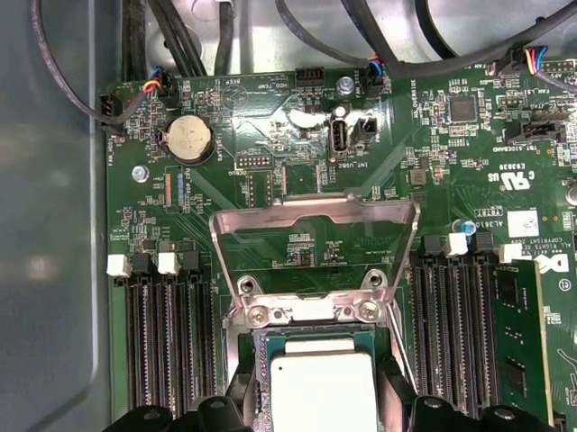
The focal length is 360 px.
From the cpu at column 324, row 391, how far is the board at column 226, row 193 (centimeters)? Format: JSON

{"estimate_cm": 9.3}

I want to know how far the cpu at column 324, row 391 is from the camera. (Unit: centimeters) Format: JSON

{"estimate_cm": 14.4}

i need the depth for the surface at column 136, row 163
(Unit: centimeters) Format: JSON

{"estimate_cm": 16.1}

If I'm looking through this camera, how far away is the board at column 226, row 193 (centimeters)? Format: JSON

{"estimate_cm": 16.0}

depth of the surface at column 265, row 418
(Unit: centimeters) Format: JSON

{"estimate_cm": 14.9}

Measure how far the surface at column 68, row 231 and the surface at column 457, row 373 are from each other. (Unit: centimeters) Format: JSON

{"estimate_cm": 16.9}

